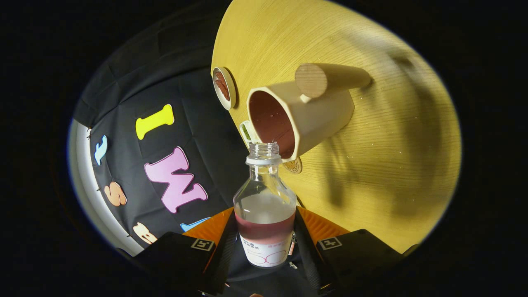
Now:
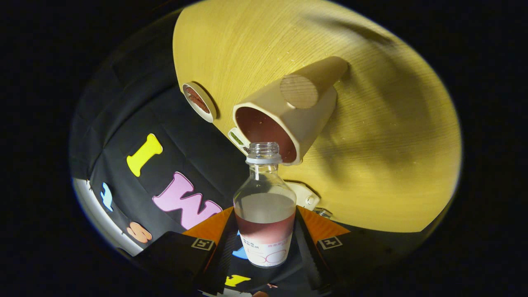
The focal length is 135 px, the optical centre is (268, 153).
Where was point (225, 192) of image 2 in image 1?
[217, 180]
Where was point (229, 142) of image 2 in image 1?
[238, 134]
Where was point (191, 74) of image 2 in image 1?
[225, 60]
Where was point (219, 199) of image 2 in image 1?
[208, 186]
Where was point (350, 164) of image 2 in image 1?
[347, 186]
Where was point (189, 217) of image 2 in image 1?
[173, 194]
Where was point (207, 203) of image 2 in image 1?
[195, 185]
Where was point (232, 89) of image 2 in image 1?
[257, 83]
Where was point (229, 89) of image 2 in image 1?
[254, 82]
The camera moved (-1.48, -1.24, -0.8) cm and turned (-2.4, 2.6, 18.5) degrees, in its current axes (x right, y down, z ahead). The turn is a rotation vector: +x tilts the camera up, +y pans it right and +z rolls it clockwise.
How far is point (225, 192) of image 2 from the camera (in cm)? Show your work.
Same point in image 1: (217, 180)
Lens distortion: too large to triangulate
Depth ~ 66.8 cm
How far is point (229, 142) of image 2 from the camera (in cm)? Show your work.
Same point in image 1: (238, 134)
Lens distortion: small
Corrected for the turn = (238, 134) rotated by (2.4, -2.6, -18.5) degrees = (226, 140)
Parallax in x = 226 - 229 = -3 px, too small to triangulate
Depth ~ 72.6 cm
